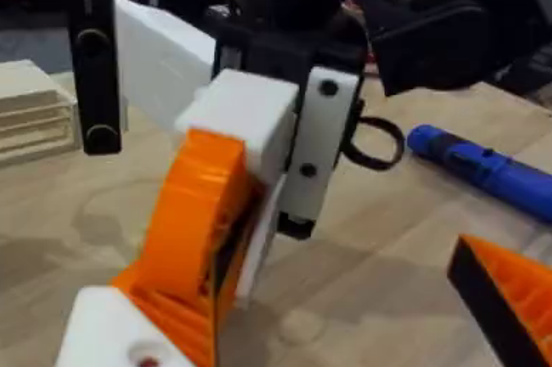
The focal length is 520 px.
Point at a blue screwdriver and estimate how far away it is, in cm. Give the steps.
Pixel: (539, 194)
Edges: (502, 200), (520, 163)
Size in pixels = sqrt((520 - 502)^2 + (200 - 163)^2) = 41 px
True size ≈ 4.4 cm
Depth = focal length * true size / size in pixels = 520 * 4.4 / 41 = 55.8 cm
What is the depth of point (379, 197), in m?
0.546
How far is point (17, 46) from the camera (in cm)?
148.9
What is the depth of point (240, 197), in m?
0.168
